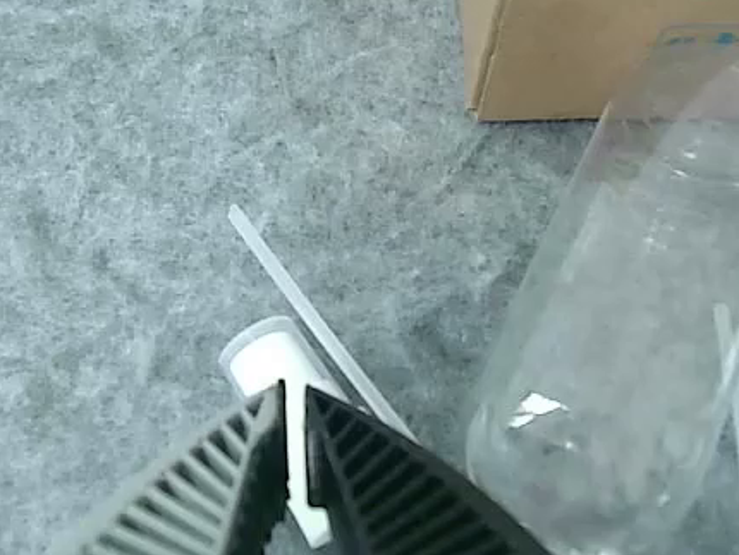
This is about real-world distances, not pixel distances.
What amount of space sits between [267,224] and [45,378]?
0.182 feet

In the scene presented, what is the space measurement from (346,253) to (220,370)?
3.6 centimetres

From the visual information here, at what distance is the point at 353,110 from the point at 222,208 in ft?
0.123

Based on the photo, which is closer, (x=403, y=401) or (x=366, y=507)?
(x=366, y=507)

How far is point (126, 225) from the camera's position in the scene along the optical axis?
17.2cm

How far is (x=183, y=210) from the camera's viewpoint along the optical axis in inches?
6.77

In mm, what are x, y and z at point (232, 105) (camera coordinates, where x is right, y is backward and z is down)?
(-31, -180, -40)

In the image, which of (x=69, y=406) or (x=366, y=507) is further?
(x=69, y=406)

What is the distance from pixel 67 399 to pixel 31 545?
0.093 ft

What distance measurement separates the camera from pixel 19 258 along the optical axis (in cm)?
17.0

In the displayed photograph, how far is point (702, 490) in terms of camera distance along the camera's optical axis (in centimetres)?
14.5

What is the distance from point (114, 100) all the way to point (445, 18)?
80 mm

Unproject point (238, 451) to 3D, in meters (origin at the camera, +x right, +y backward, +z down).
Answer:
(-0.019, -0.112, 0.025)

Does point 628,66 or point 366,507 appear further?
point 628,66

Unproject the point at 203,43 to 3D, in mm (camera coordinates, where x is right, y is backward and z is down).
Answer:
(-39, -187, -55)

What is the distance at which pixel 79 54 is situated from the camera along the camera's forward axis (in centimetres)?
18.7

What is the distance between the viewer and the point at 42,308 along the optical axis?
0.545 ft

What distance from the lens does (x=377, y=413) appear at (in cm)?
15.3

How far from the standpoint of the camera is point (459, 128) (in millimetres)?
176

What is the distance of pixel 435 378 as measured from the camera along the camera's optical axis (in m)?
0.155
